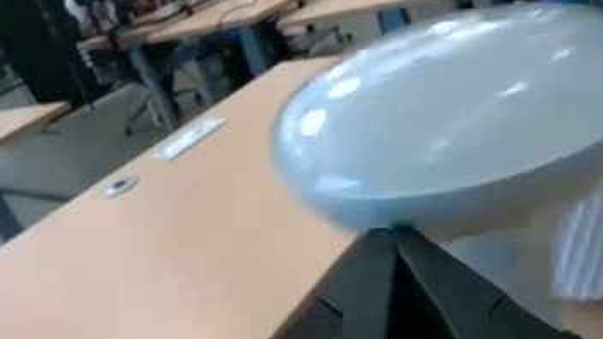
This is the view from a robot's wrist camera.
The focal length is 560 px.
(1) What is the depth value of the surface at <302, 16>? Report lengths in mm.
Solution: 2173 mm
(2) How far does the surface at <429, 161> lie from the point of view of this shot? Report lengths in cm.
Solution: 10.9 cm
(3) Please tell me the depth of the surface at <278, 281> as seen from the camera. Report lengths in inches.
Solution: 25.6 in
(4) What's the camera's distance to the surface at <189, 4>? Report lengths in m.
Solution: 3.179 m
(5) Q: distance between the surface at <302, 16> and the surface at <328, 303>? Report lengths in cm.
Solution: 219.1 cm
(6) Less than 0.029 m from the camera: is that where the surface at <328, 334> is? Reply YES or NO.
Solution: NO
